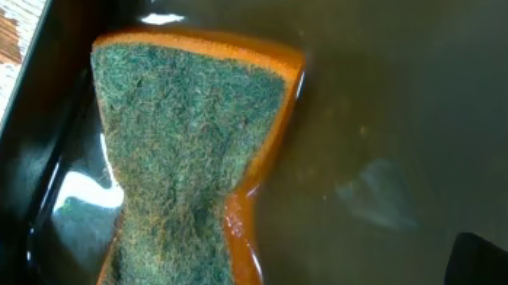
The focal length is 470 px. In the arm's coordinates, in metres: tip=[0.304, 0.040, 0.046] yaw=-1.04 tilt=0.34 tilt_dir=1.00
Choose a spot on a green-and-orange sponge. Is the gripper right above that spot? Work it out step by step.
Green-and-orange sponge: pixel (191, 181)
Spot straight below the gripper: (237, 176)
Gap right in the image ~ -0.008 m
Gap up in the image ~ 0.007 m
Image right, in the arm's axes = (cos(yaw), sin(yaw)) = (cos(-1.04), sin(-1.04)) = (0.506, -0.862)
Image up, in the arm's axes = (-sin(yaw), cos(yaw)) = (0.862, 0.506)
Move = gap right * image right + gap up * image up = -0.008 * (0.506, -0.862) + 0.007 * (0.862, 0.506) = (0.002, 0.010) m
New position = tip + move = (0.304, 0.040) + (0.002, 0.010) = (0.306, 0.050) m
Distance to move = sqrt(0.002**2 + 0.010**2) = 0.010 m
Lined up (within 0.02 m)? 0.010 < 0.02, so yes
